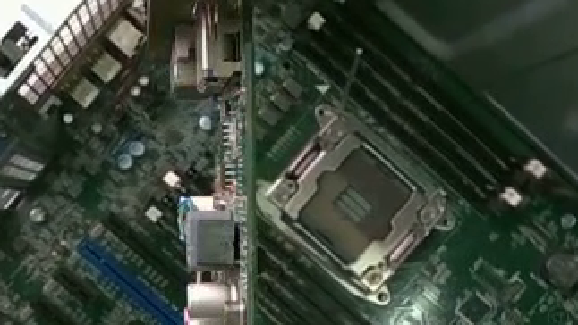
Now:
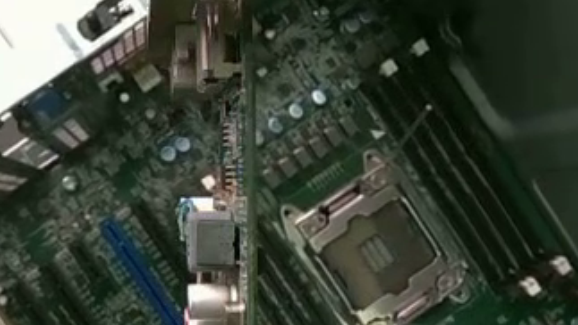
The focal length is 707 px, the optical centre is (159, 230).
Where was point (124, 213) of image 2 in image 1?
[97, 230]
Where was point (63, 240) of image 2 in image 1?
[46, 271]
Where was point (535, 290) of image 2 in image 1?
[517, 199]
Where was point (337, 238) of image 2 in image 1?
[310, 199]
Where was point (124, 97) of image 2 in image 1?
[67, 118]
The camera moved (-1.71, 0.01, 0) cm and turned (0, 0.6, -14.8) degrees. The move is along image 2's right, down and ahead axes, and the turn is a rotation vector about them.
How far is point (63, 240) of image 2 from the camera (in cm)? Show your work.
Match in image 1: (46, 271)
Lens distortion: small
Corrected for the turn = (46, 271) rotated by (0, -0.6, 14.8) degrees = (32, 240)
Parallax in x = 32 − 63 = -31 px
Pixels from centre = 32 − 159 = -127 px
Depth = (focal length × move right − pixels from centre × move ahead) ÷ parallax = (707 × (-1.71) − (-127) × 0) ÷ (-31) = (-1208.97 − 0) ÷ (-31) = -1208.97 ÷ (-31) = 39.0 cm
